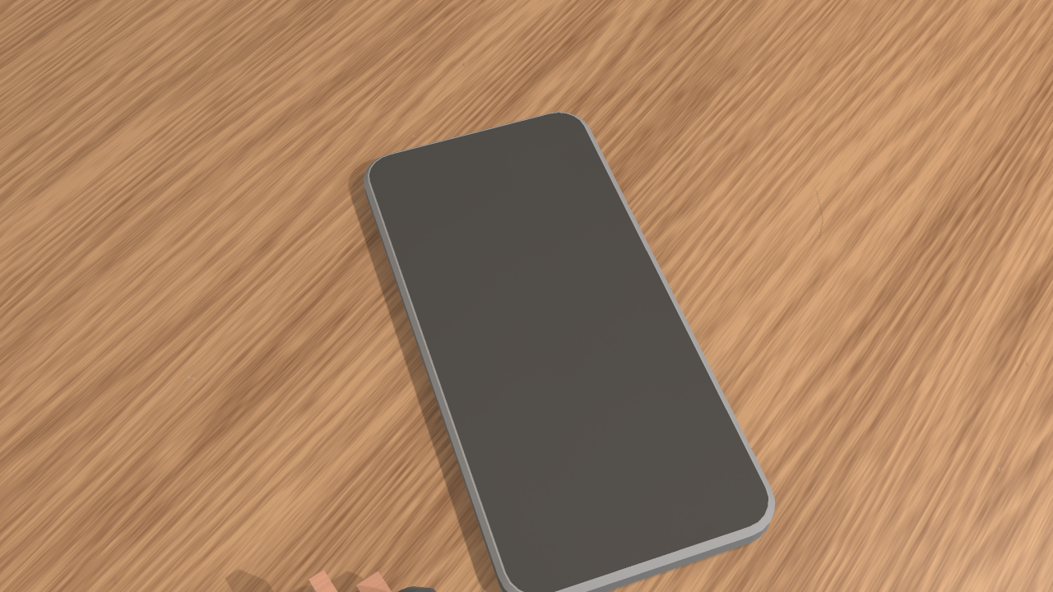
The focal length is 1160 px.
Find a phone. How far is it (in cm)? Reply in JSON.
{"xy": [562, 361], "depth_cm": 32.3}
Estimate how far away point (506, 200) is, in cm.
35.5
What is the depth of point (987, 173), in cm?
37.2
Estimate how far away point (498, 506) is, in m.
0.298
